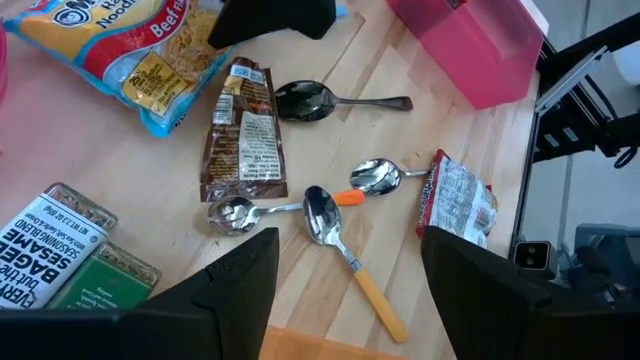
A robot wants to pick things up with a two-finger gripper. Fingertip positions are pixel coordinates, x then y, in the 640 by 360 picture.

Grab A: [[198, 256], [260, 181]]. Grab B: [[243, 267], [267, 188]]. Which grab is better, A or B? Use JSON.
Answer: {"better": "A", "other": "slips"}

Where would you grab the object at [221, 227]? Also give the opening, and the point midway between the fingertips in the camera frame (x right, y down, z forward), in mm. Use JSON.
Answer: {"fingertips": [[222, 248], [243, 188]], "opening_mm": 54, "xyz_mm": [-76, 29, 275]}

